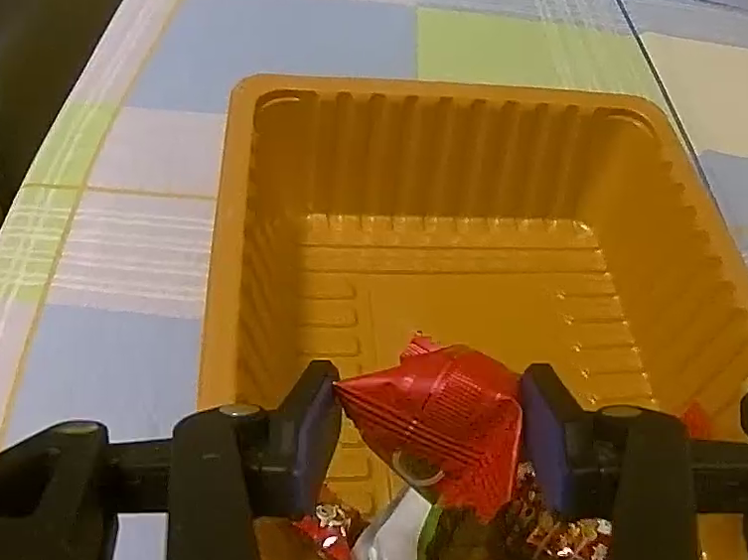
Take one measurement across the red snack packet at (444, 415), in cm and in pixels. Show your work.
Physical size ≈ 3.0 cm
Endpoints: (397, 472), (491, 359)
Apparent size = √((491 - 397)² + (472 - 359)²) = 147 px
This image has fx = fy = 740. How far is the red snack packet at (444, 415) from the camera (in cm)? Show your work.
Depth = focal length · physical size / apparent size = 740 · 3.0 / 147 = 15.1 cm
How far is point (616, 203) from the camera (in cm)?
37.0
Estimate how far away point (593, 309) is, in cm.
34.4
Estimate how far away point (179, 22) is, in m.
0.48
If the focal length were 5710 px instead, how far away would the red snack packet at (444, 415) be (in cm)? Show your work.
Depth = focal length · physical size / apparent size = 5710 · 3.0 / 147 = 116.5 cm
